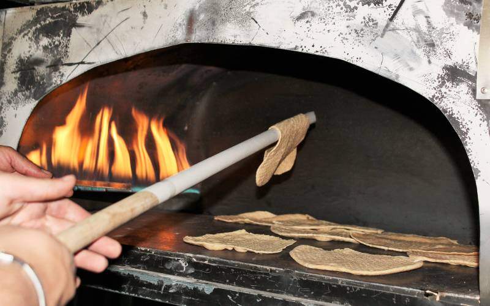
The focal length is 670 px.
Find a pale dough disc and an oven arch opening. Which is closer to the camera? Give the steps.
Pale dough disc: at (353, 261), depth ≈ 96.7 cm
Oven arch opening: at (334, 157), depth ≈ 140.7 cm
Comparison: 96.7 < 140.7
Answer: pale dough disc
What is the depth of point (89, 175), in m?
1.340
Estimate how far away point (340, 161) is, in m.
1.402
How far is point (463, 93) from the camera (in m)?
0.857
